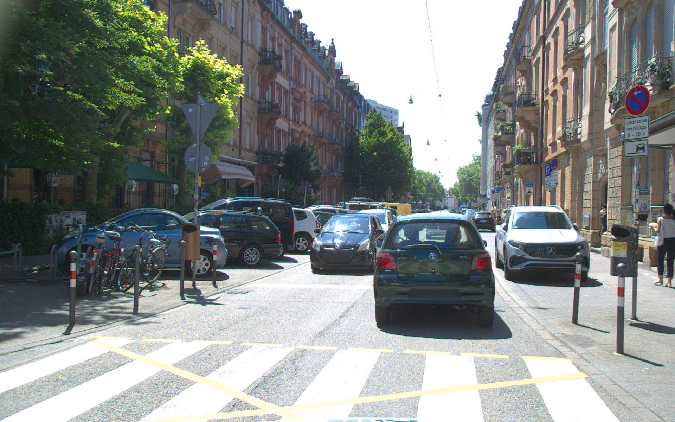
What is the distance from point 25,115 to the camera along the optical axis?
11.7 meters

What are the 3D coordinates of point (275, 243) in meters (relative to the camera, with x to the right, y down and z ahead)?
(-1.91, 0.96, 16.05)

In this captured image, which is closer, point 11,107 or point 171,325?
point 171,325

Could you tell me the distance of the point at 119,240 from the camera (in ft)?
34.2

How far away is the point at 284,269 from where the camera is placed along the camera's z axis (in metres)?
15.8

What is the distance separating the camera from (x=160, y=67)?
15.0 metres

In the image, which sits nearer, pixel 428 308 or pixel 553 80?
pixel 428 308

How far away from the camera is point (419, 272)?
733cm

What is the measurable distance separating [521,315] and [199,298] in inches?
218

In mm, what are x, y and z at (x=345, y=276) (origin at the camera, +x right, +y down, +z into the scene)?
(45, 1605, 13797)

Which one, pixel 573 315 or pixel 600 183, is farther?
pixel 600 183

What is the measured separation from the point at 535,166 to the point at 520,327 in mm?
30285

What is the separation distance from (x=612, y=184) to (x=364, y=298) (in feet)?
42.5

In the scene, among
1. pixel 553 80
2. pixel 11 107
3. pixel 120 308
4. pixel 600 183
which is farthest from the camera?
pixel 553 80

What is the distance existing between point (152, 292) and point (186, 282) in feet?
8.82

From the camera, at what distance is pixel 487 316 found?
758cm

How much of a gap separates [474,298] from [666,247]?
7.09m

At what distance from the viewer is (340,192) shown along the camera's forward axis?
243ft

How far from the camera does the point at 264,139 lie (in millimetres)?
44192

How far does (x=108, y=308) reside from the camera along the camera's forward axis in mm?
8785

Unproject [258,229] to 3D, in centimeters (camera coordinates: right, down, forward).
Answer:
(-237, 58, 1598)

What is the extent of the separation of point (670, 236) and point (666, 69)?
15.8 feet

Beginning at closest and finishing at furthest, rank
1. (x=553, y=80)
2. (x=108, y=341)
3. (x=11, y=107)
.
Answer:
(x=108, y=341), (x=11, y=107), (x=553, y=80)
